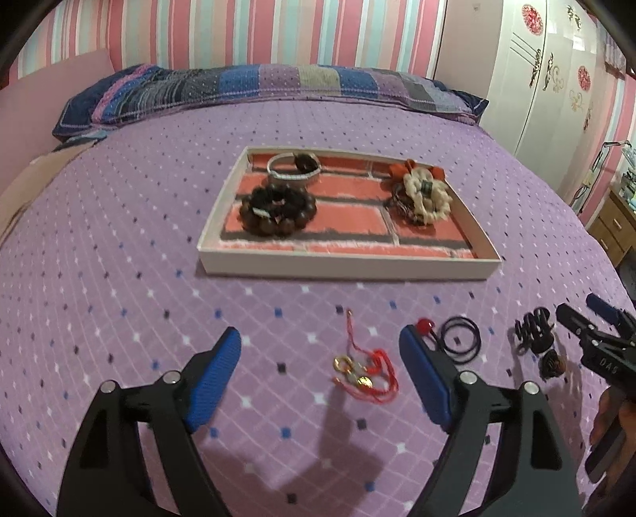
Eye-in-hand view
In the comparison between the white tray at pixel <346, 267> and the cream scrunchie at pixel <427, 195>, the closer to the camera is the white tray.
Comparing the spot at pixel <431, 296> and the patchwork pillow at pixel <258, 90>, the more distant object is the patchwork pillow at pixel <258, 90>.
For the spot at pixel <492, 269> versus the spot at pixel <361, 150>, closer to the camera is the spot at pixel <492, 269>.
The z-distance from the camera to the spot at pixel <250, 425> is 14.0 centimetres.
The estimated distance from the cream scrunchie at pixel <427, 195> to the spot at pixel <492, 269> is 13.5 centimetres.
The estimated depth of the spot at pixel <429, 74> from the camera is 124.3 centimetres.
The scene depth at the spot at pixel <187, 399> is 6.1 centimetres.
